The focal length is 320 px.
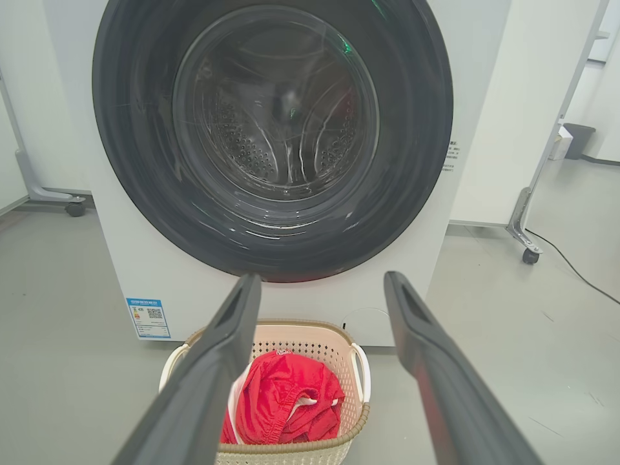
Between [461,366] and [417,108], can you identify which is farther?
[417,108]

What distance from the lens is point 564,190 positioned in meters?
1.861

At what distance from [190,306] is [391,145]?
1.516ft

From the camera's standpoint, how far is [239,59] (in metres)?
0.444

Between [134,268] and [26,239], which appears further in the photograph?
[26,239]

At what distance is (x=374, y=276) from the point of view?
0.572m

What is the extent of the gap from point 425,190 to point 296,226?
0.670 ft

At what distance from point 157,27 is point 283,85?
17.4cm

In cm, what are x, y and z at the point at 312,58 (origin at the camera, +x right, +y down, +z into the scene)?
(0.4, -23.6, 42.6)

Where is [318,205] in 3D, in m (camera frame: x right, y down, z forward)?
(0.015, -0.043, 0.526)

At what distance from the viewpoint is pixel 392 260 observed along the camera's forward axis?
554 mm

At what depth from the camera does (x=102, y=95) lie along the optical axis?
41.6 cm

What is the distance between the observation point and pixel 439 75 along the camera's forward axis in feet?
1.253

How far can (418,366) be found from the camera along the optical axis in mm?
81

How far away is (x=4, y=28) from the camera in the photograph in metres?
0.816

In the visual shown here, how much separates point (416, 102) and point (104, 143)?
1.417 feet

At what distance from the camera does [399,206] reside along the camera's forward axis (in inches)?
18.37

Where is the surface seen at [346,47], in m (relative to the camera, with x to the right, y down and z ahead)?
(0.047, -0.237, 0.400)

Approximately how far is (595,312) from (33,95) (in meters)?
1.737

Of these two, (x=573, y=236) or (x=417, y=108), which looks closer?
(x=417, y=108)

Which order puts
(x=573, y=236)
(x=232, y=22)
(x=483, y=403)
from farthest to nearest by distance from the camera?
(x=573, y=236) > (x=232, y=22) > (x=483, y=403)

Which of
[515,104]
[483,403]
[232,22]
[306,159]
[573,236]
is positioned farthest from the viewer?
[573,236]

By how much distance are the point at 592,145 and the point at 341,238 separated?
3265 millimetres
